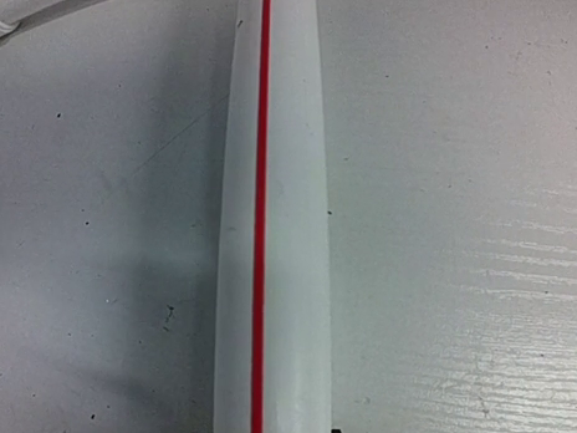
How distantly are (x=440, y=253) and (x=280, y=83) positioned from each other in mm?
60

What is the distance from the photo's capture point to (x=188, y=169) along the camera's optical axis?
0.411 ft

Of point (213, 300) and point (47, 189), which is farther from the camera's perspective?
point (47, 189)

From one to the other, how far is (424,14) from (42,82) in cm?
15.7

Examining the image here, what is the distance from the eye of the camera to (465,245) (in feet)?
0.34

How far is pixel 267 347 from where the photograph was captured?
81mm

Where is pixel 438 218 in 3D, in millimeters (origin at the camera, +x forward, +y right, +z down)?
(106, 39, 0)

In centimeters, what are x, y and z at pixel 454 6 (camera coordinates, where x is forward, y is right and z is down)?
(13.1, 5.9, -7.5)

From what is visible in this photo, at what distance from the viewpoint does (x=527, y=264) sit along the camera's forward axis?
97mm

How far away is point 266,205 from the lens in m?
0.09

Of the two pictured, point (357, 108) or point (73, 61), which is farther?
point (73, 61)

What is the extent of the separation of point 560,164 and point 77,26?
0.657 ft

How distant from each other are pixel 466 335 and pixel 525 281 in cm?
2.1

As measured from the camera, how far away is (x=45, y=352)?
0.372 feet

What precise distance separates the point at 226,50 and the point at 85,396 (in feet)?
0.40

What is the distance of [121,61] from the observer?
151mm

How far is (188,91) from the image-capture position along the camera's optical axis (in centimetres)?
13.7

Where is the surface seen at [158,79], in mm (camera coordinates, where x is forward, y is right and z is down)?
(142, -46, -50)

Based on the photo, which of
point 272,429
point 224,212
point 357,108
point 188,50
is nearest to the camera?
point 272,429

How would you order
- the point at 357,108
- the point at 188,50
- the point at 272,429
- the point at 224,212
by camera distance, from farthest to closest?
the point at 188,50
the point at 357,108
the point at 224,212
the point at 272,429

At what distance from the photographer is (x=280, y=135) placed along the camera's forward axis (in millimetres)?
101

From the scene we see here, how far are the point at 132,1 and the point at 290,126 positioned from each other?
119mm
